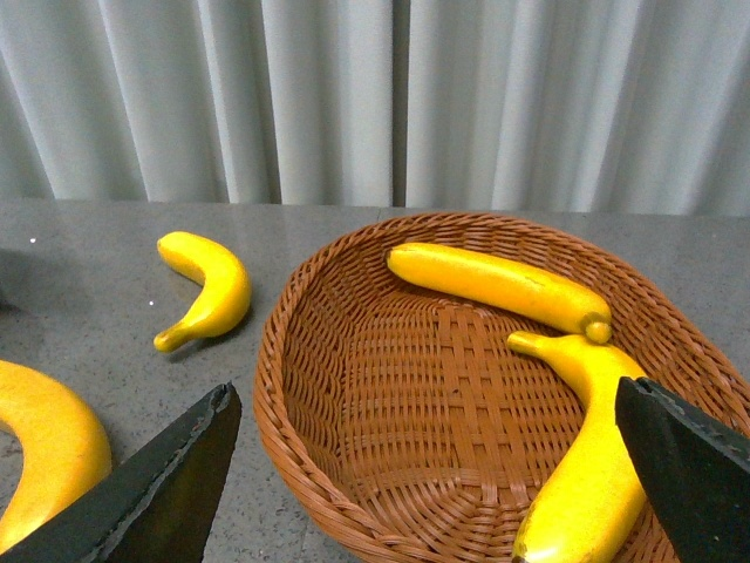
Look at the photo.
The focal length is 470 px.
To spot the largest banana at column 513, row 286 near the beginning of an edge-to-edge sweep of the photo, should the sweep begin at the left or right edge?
Right.
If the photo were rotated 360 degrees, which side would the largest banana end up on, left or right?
Right.
